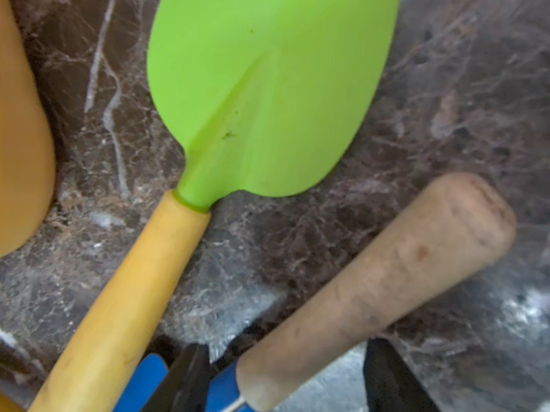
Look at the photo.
1. Could you estimate how far the bright green shovel seen at x=273, y=31 is from the fingertips of the gripper?
[1] 5.3 cm [2] 9.1 cm
[2] 9.1 cm
